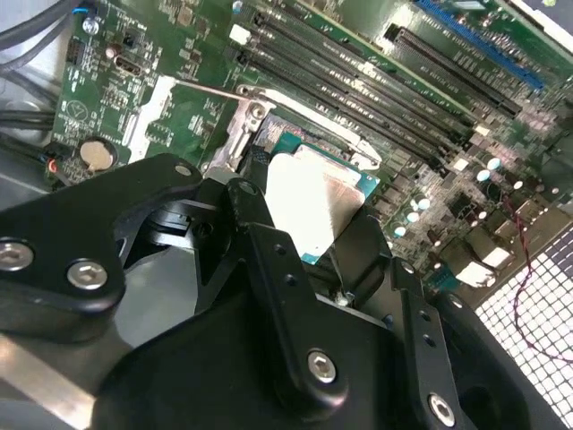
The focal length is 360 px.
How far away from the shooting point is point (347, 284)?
0.13m

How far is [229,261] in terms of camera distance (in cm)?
9.4

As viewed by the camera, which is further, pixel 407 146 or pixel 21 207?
pixel 407 146

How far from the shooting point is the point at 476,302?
256 mm

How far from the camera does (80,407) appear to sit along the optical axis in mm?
53

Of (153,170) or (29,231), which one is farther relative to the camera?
(153,170)

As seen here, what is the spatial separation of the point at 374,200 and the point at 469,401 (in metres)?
0.16

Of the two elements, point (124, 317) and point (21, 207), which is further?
point (124, 317)

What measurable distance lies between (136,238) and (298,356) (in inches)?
2.36

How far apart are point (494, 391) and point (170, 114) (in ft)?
0.67

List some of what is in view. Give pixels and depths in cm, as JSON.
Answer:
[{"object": "cpu", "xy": [309, 201], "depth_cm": 14.4}]

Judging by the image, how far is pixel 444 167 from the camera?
218 millimetres

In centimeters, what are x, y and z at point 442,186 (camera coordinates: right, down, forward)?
(10.8, -1.8, 24.3)

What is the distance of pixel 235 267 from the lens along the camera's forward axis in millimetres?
90

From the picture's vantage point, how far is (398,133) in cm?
22.1

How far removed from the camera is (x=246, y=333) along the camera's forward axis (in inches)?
2.74

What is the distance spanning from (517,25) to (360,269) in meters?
0.11

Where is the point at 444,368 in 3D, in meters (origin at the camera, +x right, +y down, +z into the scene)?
(0.035, 0.034, 0.078)
